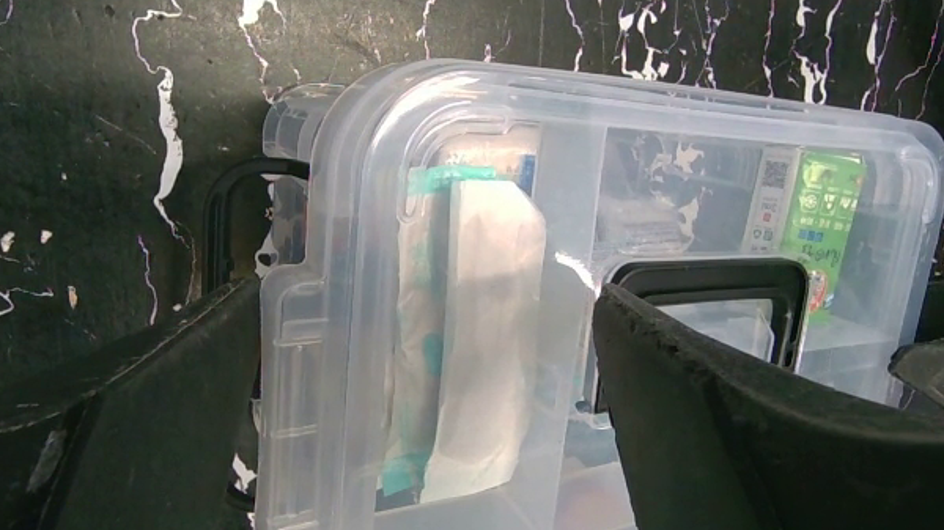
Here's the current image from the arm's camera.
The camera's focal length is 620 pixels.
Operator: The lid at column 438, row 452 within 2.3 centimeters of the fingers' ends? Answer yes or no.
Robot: No.
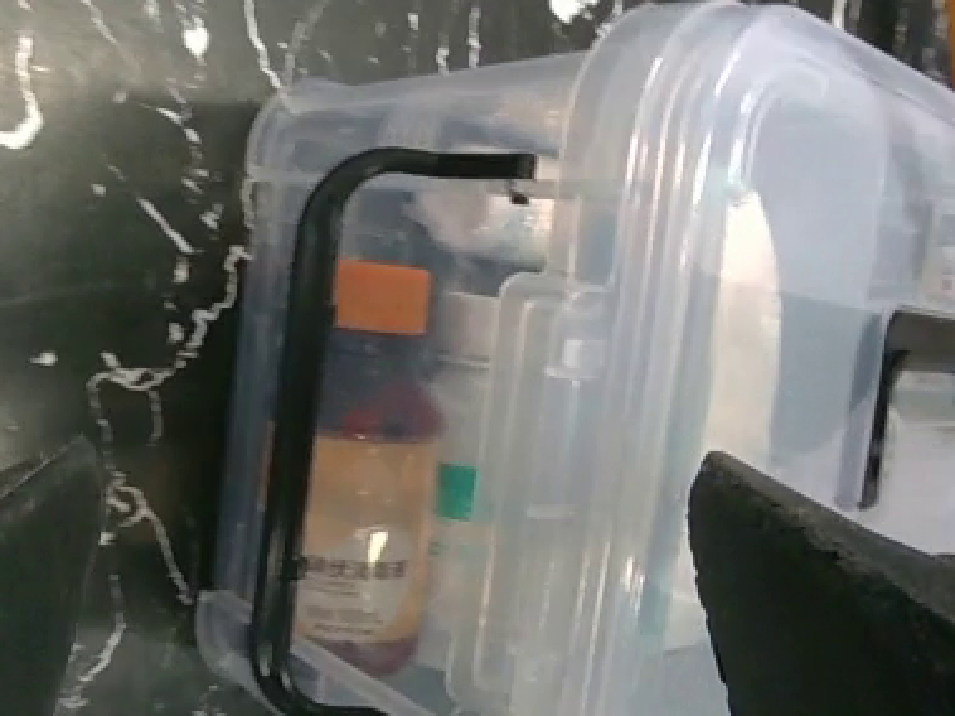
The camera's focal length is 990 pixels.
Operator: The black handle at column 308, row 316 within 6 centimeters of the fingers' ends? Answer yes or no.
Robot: Yes.
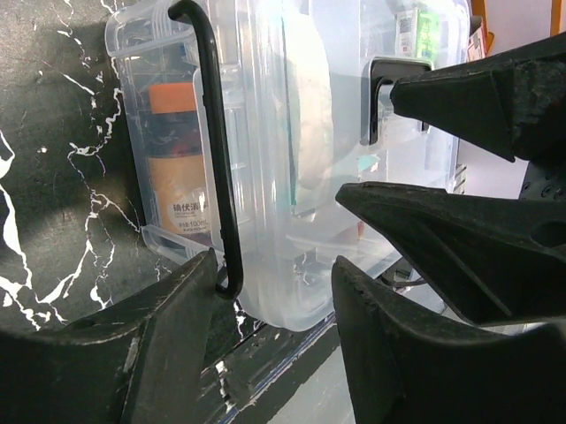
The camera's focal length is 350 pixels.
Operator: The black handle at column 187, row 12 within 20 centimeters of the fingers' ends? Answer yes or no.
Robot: Yes.
